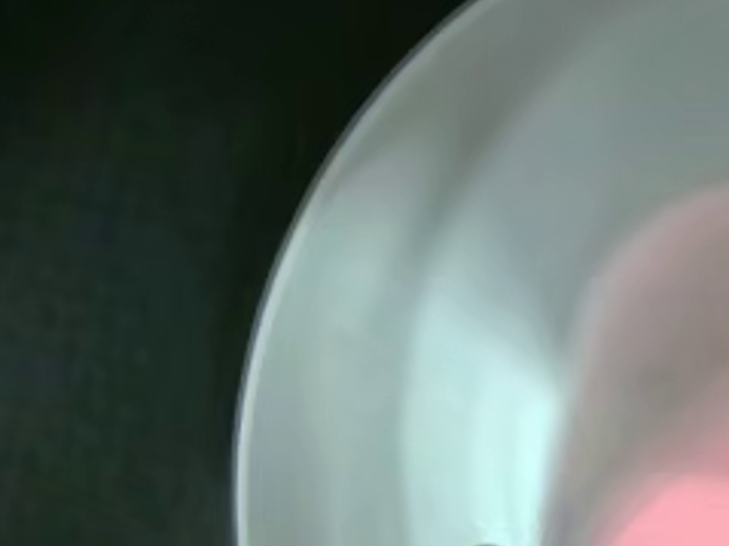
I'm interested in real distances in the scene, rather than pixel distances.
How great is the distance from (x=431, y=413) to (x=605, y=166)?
0.050 metres

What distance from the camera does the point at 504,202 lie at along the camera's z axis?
161 millimetres

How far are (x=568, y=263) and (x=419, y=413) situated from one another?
35mm

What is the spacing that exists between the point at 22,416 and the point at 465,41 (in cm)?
9.3

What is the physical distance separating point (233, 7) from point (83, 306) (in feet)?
0.179

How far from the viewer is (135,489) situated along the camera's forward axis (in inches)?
6.74

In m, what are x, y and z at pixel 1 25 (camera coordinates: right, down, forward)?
(-0.057, -0.040, 0.168)

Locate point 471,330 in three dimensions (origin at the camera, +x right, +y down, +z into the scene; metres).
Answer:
(0.018, 0.010, 0.165)

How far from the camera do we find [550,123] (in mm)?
158

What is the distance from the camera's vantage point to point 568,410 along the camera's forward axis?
16.4cm

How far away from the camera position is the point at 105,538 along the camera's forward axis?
172mm

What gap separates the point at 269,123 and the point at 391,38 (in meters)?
0.025

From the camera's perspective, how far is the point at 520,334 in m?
0.165

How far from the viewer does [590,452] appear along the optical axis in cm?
16.0

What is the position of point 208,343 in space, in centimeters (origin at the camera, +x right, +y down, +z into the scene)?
(-2.5, 1.1, 17.0)

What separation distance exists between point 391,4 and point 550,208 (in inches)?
1.72

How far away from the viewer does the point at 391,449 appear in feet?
0.541

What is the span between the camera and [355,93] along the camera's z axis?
0.168m
